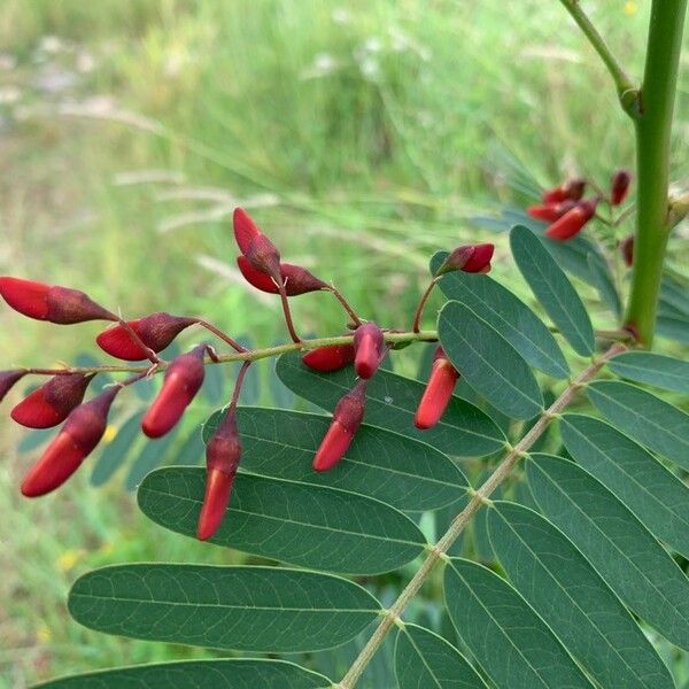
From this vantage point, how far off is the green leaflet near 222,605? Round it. Maybe 6 in.
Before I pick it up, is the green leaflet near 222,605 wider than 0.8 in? No.
